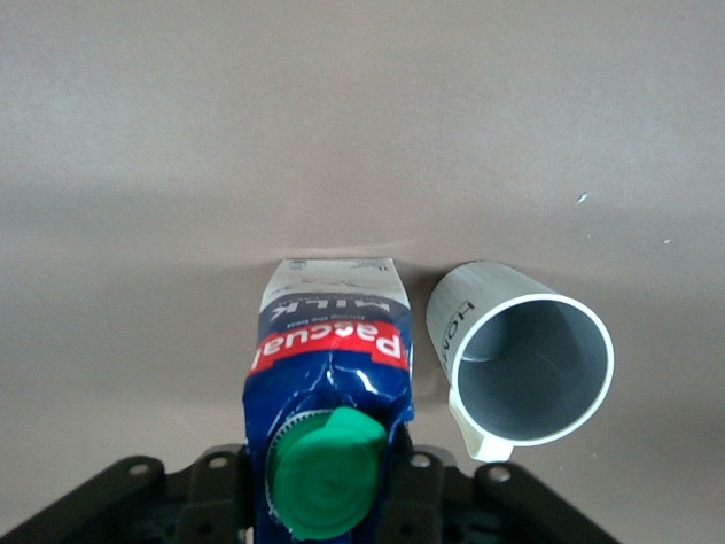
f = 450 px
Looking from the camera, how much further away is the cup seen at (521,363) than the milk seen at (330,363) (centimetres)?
16.0 centimetres
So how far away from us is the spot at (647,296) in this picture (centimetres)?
31.3 centimetres
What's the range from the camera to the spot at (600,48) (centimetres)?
27.6 centimetres
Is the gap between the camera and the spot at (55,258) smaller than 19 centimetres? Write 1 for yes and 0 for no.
0
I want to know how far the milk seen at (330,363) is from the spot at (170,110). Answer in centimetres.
22.4 centimetres
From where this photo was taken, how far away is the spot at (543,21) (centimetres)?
27.1 centimetres
